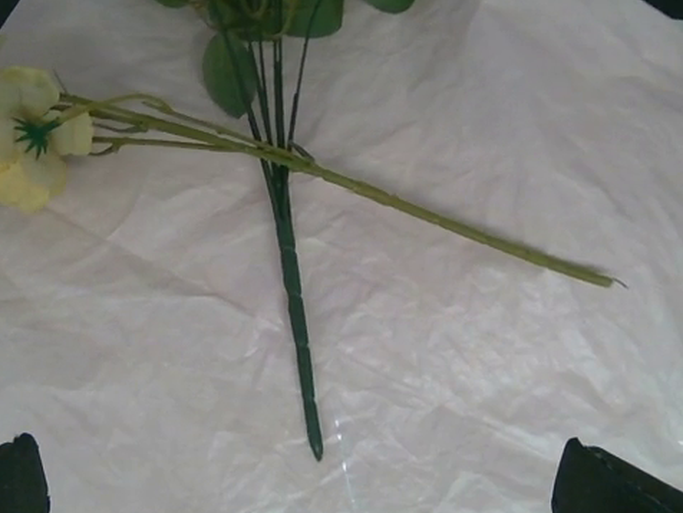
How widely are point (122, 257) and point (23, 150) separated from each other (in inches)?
2.92

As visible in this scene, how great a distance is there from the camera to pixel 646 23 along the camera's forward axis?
0.34 m

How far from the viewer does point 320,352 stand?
29.6cm

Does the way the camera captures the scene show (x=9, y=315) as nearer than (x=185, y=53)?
Yes

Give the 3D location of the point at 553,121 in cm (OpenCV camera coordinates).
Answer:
(11.6, -7.4, 32.1)

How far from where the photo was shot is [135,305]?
293 millimetres

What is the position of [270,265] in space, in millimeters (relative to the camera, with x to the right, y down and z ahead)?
(-39, 5, 304)

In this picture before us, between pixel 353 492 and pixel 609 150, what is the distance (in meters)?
0.23

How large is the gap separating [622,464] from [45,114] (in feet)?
0.92

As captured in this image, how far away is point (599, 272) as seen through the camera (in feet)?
1.01

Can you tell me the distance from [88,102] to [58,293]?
0.10 m

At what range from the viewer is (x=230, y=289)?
300 millimetres

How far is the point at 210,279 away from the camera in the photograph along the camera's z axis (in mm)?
300

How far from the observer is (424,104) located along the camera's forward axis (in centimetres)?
32.9

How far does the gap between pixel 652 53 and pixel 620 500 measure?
1.099ft

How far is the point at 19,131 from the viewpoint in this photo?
254 mm

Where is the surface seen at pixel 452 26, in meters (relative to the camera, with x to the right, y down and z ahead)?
(0.063, -0.131, 0.331)

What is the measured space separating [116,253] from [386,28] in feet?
0.67

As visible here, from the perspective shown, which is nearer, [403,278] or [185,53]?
[403,278]

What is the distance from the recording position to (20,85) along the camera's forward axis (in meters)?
0.26

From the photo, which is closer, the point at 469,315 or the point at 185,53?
the point at 469,315
